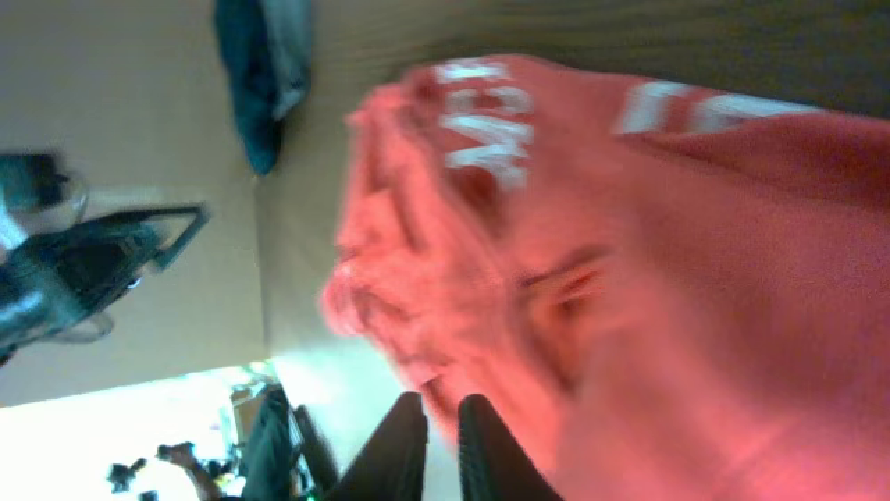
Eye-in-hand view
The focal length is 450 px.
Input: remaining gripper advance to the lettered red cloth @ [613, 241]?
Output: 6.0 cm
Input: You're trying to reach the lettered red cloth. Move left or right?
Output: right
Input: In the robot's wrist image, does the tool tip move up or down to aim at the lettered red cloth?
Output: up
